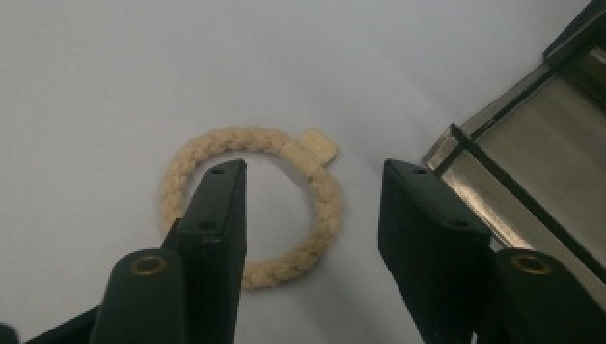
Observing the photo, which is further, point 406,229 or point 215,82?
point 215,82

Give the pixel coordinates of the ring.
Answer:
[325, 215]

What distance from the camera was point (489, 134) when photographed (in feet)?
0.497

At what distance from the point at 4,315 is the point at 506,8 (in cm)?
21.2

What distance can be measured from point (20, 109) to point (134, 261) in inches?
4.68

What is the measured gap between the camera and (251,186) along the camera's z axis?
0.466 feet

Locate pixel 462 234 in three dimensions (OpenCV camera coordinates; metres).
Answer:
(0.026, 0.010, 0.070)

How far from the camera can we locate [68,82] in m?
0.152

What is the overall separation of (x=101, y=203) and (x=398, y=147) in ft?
0.341

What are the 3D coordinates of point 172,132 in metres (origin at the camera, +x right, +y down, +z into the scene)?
(-0.047, -0.014, 0.147)

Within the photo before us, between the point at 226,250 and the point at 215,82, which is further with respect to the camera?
the point at 215,82

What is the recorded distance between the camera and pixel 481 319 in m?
0.071

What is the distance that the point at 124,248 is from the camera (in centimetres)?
13.2

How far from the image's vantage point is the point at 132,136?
0.146 meters

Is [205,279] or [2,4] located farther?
[2,4]

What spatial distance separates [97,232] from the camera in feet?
0.436

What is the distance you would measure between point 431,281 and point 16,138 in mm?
146

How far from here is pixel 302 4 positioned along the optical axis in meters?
0.170
